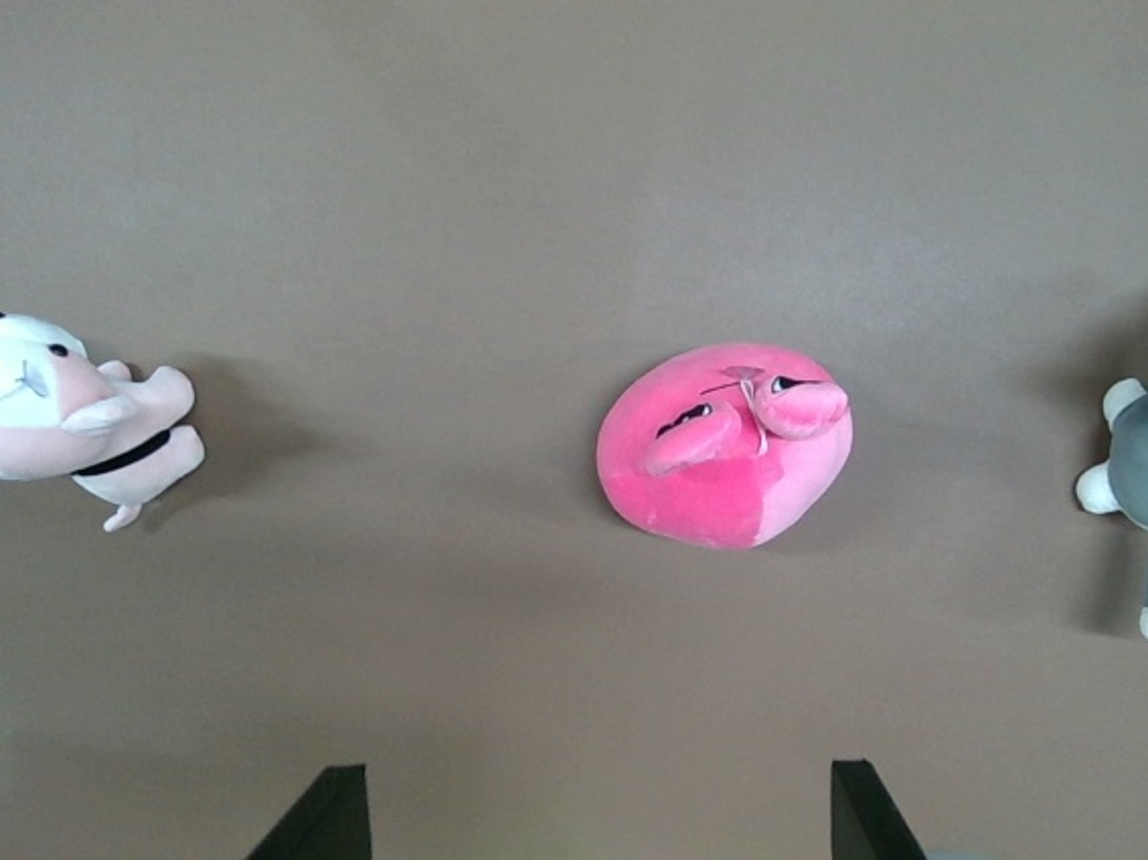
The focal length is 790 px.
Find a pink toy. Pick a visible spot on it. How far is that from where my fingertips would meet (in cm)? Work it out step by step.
Where the fingertips would meet: at (601, 773), depth ≈ 16.4 cm
Pink toy: at (725, 440), depth ≈ 47.2 cm
Forward = object depth − fingertip depth = 47.2 − 16.4 = 30.8 cm
Right of the fingertips ≈ 5.5 cm
Down from the fingertips ≈ -8.9 cm
Distance = √(forward² + right² + down²) = √(30.8² + 5.5² + (-8.9)²) = 32.5 cm
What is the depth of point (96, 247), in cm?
65.1
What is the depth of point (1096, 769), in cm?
69.2
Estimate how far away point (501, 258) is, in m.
0.641
